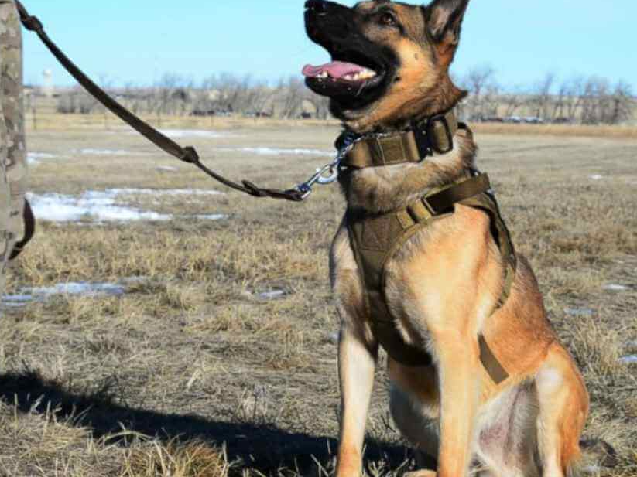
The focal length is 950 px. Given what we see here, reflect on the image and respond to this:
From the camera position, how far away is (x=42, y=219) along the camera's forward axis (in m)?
12.5

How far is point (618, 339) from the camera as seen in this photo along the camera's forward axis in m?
6.55

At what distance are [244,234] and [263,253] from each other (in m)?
1.83

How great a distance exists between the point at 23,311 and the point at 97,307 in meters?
0.56

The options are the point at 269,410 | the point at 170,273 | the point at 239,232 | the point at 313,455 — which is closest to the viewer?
the point at 313,455

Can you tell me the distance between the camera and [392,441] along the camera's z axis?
15.4 ft

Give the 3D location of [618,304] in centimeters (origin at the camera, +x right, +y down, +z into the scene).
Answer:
(243, 54, 783)

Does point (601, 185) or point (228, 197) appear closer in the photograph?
point (228, 197)

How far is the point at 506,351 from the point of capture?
148 inches

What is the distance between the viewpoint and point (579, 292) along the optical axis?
819 cm

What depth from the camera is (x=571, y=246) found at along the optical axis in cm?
1047

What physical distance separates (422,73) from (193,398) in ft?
8.12

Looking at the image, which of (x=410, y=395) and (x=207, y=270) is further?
(x=207, y=270)

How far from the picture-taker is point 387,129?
3.70 metres

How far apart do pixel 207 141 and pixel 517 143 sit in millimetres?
15257

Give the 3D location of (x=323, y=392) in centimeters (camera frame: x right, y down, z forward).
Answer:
(3, 88, 544)

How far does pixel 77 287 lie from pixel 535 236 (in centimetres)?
572

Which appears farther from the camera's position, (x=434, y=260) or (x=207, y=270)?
(x=207, y=270)

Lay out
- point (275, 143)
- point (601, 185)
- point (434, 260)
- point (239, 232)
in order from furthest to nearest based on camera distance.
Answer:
point (275, 143), point (601, 185), point (239, 232), point (434, 260)

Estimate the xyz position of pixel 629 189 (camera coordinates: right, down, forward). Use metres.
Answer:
(6.19, -0.99, 19.21)

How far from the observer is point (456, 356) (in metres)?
3.42

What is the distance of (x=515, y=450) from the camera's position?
13.0 feet

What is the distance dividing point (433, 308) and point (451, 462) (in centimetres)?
55
